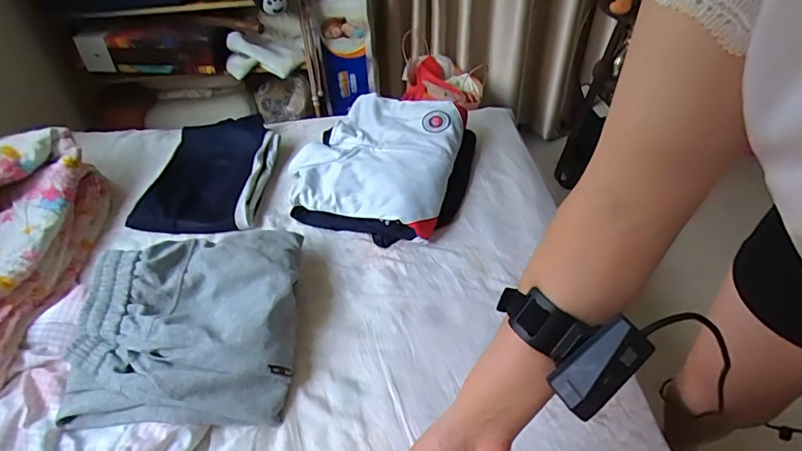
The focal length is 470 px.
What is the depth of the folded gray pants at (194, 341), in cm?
66.1
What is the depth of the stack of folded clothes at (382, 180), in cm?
88.9
